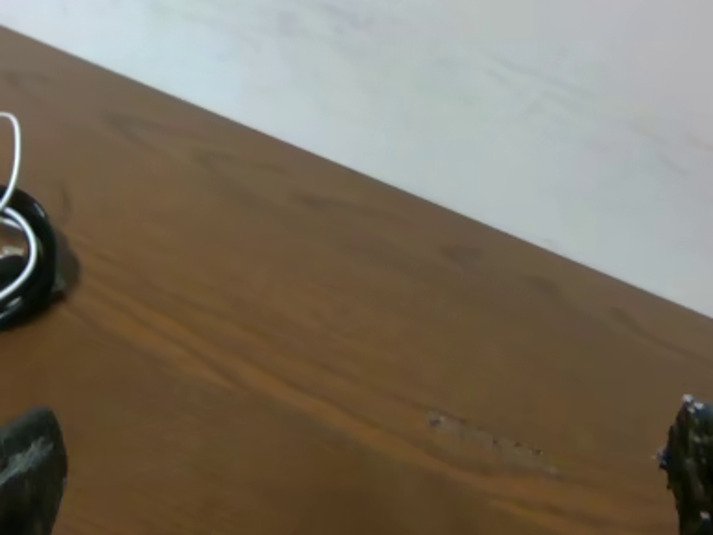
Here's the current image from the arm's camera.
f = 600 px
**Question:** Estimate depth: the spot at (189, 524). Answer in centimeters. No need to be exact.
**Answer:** Maybe 26 cm.

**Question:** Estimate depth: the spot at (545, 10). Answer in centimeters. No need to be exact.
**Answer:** Maybe 51 cm.

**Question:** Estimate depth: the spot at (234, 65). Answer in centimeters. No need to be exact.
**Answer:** Maybe 60 cm.

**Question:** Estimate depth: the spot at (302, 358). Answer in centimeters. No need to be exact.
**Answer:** Maybe 36 cm.

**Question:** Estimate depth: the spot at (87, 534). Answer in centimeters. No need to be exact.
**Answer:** Maybe 24 cm.

